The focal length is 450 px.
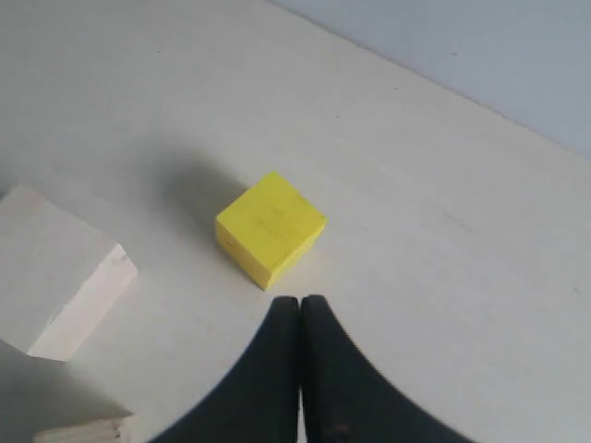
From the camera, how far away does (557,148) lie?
1.584ft

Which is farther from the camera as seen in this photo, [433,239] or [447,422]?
[433,239]

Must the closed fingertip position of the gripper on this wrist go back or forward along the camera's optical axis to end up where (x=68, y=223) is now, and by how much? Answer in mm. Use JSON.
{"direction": "forward", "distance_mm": 174}

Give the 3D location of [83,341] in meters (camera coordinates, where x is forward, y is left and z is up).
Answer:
(0.344, 0.158, -0.103)

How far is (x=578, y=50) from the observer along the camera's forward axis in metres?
0.39

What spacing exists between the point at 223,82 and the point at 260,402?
42.4cm

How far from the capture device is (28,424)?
0.32 m

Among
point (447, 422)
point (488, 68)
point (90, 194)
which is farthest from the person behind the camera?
point (488, 68)

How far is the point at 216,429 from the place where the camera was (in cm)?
6.3

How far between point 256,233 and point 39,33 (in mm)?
318

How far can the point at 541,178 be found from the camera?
0.46m

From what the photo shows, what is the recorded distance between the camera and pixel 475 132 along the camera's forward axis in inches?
18.82

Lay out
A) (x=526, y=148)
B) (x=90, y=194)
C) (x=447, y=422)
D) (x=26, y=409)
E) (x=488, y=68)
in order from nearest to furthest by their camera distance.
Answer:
(x=26, y=409), (x=447, y=422), (x=90, y=194), (x=488, y=68), (x=526, y=148)

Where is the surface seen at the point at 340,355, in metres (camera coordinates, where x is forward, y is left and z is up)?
(0.086, -0.009, -0.029)

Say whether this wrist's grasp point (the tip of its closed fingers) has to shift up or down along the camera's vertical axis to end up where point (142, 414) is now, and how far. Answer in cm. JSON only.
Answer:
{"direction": "down", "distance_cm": 11.8}

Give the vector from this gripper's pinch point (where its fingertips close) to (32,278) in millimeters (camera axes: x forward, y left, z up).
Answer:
(158, 160, -12)

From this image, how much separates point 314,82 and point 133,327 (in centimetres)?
29.3

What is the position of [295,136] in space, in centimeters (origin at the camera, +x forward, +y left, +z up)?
(44.6, -0.2, 6.6)

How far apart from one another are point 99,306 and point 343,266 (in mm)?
196

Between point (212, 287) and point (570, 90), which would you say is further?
point (570, 90)

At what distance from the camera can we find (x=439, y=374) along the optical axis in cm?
37.2

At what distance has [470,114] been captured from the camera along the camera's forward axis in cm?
48.7

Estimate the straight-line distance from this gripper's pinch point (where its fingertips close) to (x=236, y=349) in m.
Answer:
0.26

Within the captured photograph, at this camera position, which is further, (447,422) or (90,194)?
(90,194)

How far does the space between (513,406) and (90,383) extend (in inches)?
12.95

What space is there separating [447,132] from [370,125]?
81 millimetres

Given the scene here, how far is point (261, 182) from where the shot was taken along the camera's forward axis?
1.146 ft
